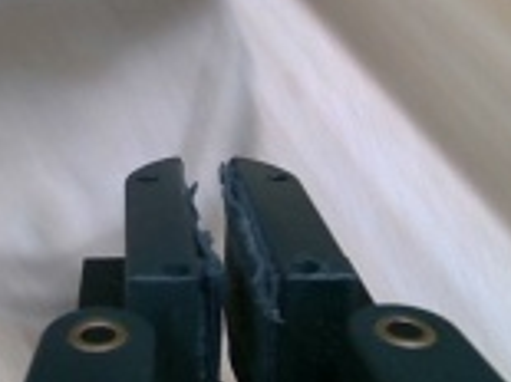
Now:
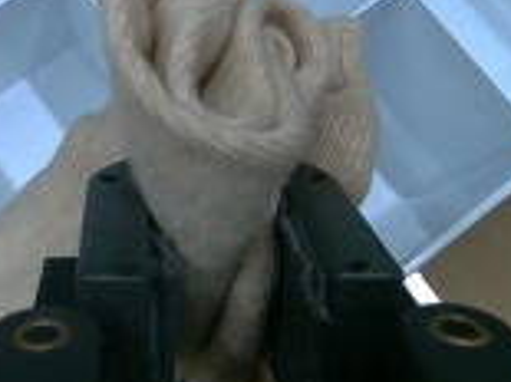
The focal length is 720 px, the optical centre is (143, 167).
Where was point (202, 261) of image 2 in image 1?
moved
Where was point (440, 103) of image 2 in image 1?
out of view
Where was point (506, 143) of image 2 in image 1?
out of view
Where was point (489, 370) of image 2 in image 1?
on the gripper
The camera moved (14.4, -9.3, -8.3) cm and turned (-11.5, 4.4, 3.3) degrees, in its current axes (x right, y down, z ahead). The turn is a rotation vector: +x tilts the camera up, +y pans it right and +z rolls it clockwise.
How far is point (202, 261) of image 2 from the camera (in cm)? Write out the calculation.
Match in image 1: it moved, so can't triangulate
Depth by eye ~ 8.5 cm
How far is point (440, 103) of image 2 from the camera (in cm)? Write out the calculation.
Match in image 1: out of view, so can't triangulate
Depth by eye ~ 23.1 cm
